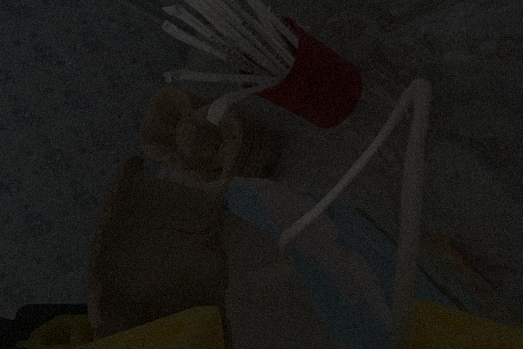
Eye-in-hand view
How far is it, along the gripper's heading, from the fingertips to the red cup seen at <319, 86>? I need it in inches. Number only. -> 15
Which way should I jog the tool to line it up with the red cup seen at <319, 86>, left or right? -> right
